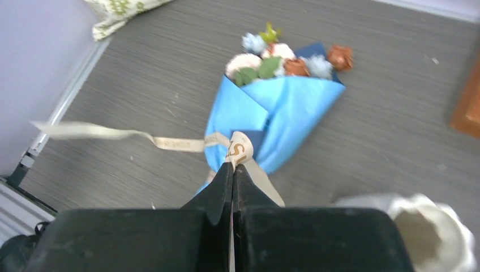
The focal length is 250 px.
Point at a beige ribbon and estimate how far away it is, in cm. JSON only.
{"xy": [69, 130], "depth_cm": 56.3}
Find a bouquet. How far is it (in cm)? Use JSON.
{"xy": [281, 89], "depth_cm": 43.3}
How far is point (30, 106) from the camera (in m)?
0.59
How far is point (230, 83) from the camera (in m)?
0.46
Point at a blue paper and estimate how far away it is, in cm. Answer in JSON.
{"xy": [279, 106], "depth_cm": 42.1}
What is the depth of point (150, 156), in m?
0.52
